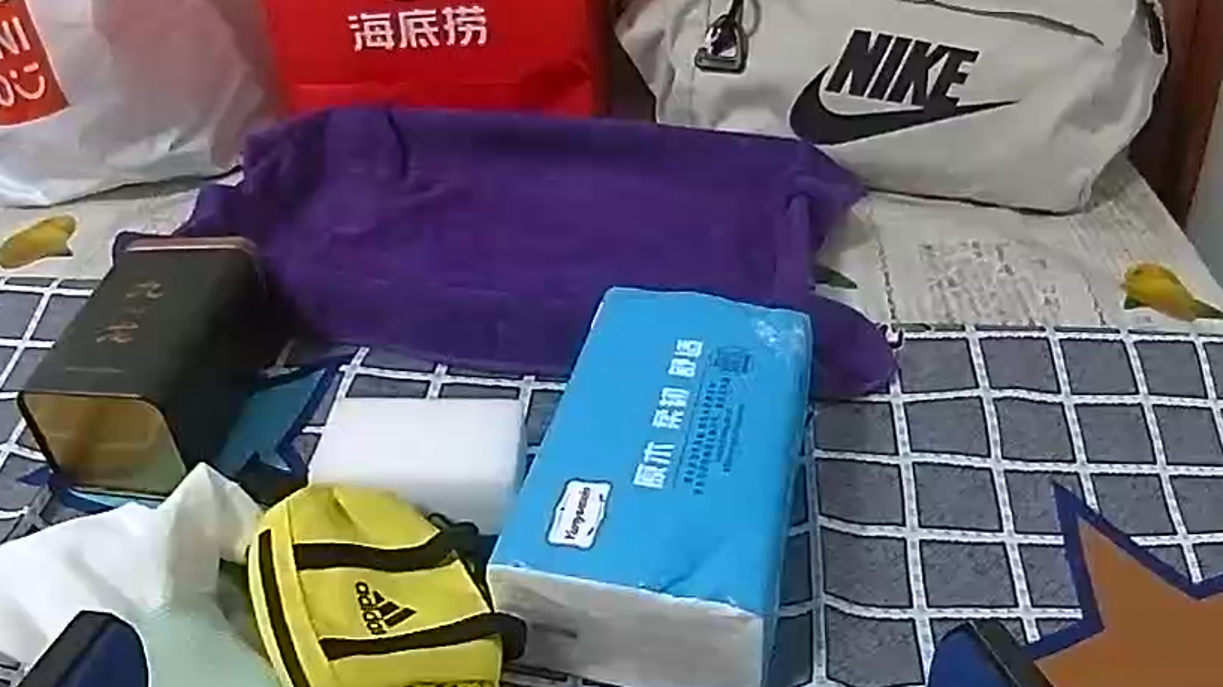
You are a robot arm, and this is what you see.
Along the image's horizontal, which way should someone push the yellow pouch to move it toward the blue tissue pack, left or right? right
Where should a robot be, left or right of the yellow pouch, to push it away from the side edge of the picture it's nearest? left
